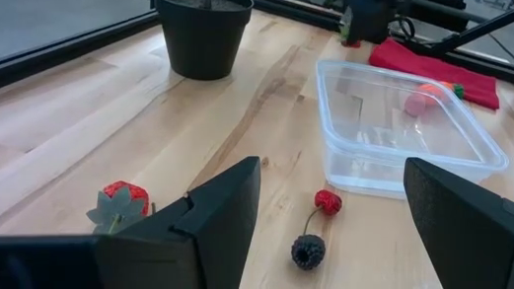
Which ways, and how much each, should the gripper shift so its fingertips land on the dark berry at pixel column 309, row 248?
0.7 cm left / 11.1 cm down / 8.5 cm forward
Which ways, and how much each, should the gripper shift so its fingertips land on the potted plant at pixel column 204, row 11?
12.2 cm left / 4.3 cm up / 27.4 cm forward
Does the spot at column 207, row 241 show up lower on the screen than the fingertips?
yes
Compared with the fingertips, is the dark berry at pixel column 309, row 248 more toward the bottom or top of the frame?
bottom
